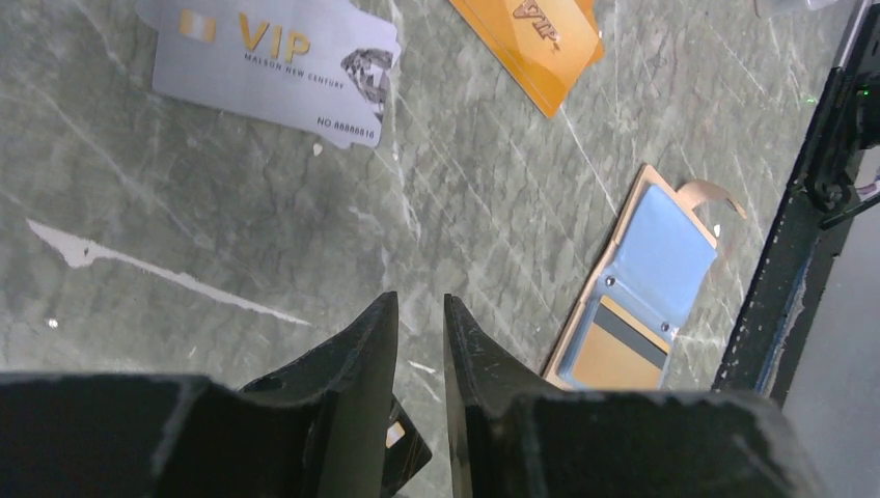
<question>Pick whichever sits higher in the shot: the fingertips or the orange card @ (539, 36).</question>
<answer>In the shot, the orange card @ (539, 36) appears higher than the fingertips.</answer>
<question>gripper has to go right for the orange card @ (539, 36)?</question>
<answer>Yes.</answer>
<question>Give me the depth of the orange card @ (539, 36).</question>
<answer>About 232 millimeters from the camera.</answer>
